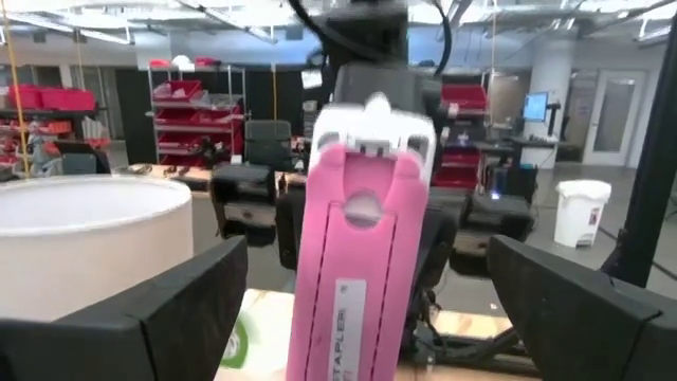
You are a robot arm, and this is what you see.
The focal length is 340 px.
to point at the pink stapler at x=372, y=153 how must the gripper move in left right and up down left by 0.0 inches; up by 1.2 inches
